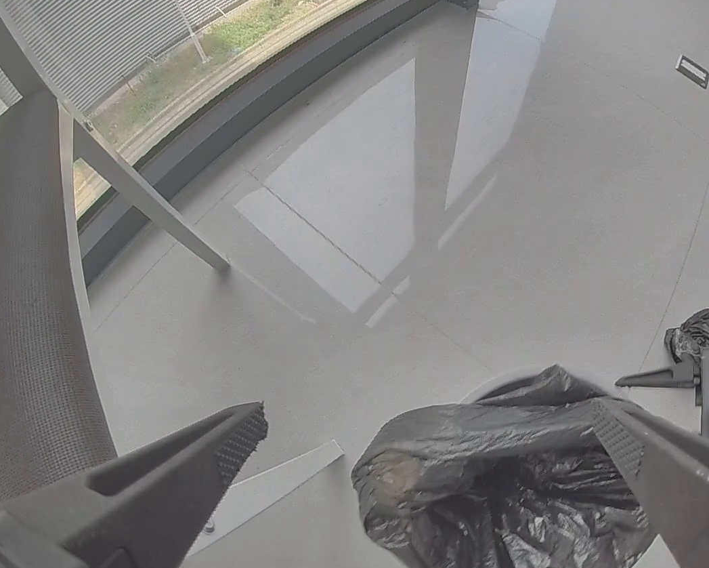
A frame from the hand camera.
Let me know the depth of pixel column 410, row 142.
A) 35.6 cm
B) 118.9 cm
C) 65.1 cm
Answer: C)
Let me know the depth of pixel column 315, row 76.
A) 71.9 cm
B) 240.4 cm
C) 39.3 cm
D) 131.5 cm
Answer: A)
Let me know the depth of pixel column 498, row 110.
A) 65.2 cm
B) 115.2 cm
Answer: A)
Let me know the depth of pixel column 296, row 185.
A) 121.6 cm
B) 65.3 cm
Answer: B)
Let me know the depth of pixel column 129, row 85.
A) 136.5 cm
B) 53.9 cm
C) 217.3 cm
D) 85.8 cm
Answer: B)
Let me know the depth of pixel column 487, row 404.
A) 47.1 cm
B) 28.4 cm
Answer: B)
